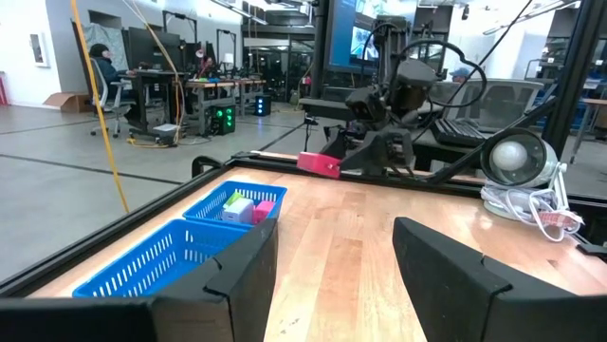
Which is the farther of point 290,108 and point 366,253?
point 290,108

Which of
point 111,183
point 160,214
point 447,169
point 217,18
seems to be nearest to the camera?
point 160,214

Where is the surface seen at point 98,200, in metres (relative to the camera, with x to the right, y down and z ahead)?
(-1.621, 0.205, 2.373)

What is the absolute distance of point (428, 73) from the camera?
1.616 ft

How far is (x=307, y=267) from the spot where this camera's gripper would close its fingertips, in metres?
0.33

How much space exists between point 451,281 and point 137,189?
9.205ft

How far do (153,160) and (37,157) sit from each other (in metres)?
1.17

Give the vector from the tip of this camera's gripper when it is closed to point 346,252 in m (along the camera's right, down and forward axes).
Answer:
(0.051, 0.098, 0.354)

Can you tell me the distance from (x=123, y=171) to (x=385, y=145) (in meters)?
3.00

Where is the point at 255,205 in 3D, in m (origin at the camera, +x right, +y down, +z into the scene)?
(-0.089, 0.055, 0.545)

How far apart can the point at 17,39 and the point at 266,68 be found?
3634 millimetres

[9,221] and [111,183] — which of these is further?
[111,183]

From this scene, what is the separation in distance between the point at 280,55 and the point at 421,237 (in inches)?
209.95

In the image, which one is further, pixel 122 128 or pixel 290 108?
pixel 290 108

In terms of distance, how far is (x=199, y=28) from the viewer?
15.779ft

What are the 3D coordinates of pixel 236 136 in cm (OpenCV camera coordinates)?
(-98.2, -53.9, 434.3)

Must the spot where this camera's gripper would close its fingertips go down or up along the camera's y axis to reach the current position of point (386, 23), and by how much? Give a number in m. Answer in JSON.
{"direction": "up", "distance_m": 0.343}

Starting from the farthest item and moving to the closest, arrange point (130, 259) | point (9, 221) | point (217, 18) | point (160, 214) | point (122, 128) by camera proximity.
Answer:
point (217, 18), point (122, 128), point (9, 221), point (160, 214), point (130, 259)

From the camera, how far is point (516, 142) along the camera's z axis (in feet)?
1.97

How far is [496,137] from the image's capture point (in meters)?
0.62

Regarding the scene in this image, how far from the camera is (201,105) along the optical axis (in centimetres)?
401.7

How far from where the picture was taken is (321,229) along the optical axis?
528mm

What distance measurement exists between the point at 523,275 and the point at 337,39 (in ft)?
3.72

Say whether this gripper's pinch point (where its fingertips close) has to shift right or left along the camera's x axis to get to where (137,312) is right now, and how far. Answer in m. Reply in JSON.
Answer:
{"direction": "left", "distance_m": 0.030}

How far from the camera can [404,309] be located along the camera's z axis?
0.36 meters

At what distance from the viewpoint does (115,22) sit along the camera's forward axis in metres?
4.46

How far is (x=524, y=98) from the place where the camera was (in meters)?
1.57
